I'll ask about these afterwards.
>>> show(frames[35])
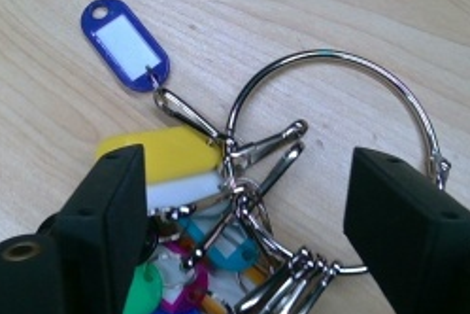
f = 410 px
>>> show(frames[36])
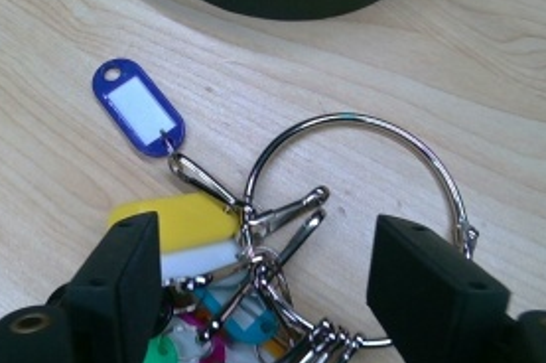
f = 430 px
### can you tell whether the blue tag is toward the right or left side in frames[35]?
Left.

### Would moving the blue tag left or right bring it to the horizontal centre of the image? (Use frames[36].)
Right.

